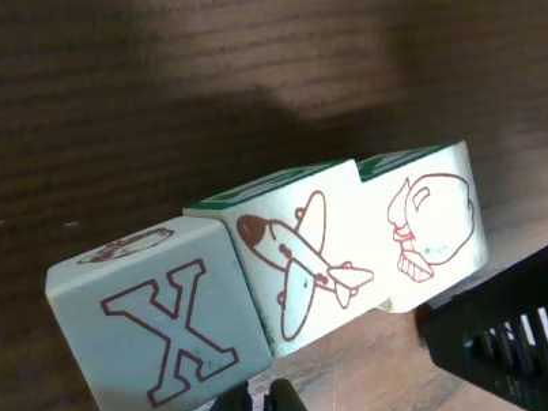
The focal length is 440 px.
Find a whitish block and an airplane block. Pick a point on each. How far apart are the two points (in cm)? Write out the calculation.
Whitish block: pixel (148, 297), depth ≈ 7.4 cm
Airplane block: pixel (293, 212), depth ≈ 8.3 cm
Offset in the image plane ≈ 2.9 cm
Depth offset = 8.3 - 7.4 = 0.9 cm
Distance = √(offset in the image plane² + depth offset²) = √(2.9² + 0.9²) = 3.0 cm
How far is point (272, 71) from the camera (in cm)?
11.2
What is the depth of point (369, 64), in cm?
12.4
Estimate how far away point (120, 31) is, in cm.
9.6
